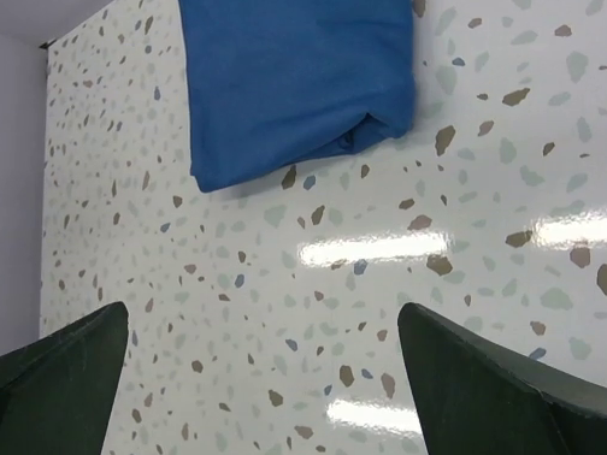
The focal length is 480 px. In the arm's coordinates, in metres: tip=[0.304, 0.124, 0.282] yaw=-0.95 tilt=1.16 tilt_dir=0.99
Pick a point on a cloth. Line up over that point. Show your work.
Cloth: at (299, 43)
Going straight down, the gripper lands at: (496, 318)
Offset right in the picture: about -0.133 m
Offset up in the picture: about 0.246 m
Picture right, in the arm's axes = (cos(yaw), sin(yaw)) = (cos(-0.95), sin(-0.95)) = (0.582, -0.813)
Picture up, in the arm's axes = (-sin(yaw), cos(yaw)) = (0.813, 0.582)
Move = offset right * picture right + offset up * picture up = -0.133 * (0.582, -0.813) + 0.246 * (0.813, 0.582) = (0.123, 0.251) m
Target = tip + move = (0.304, 0.124) + (0.123, 0.251) = (0.427, 0.375) m
Length of the move = sqrt(0.123^2 + 0.251^2) = 0.280 m
Already lined up (within 0.02 m)? 0.280 >= 0.02, so no
